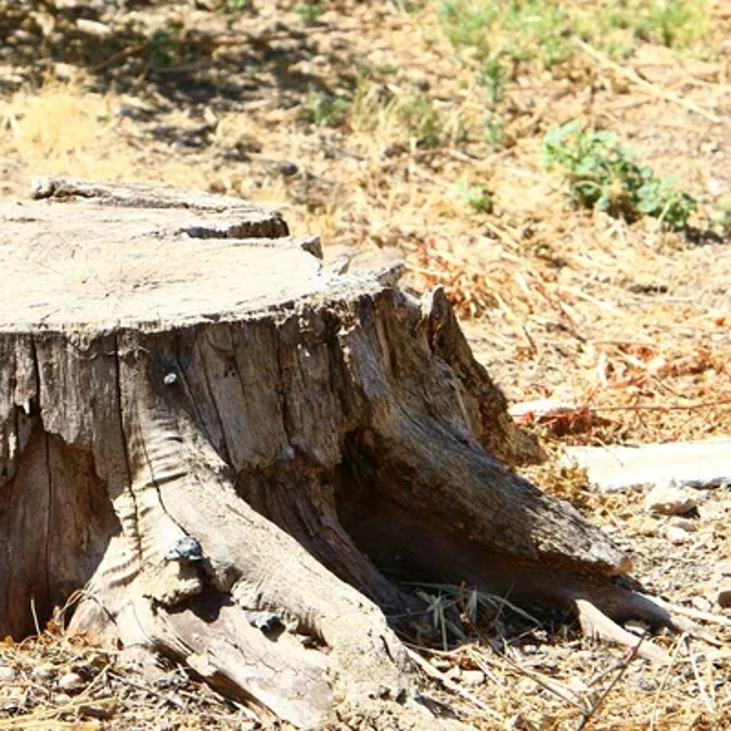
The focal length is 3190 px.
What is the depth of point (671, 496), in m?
8.258
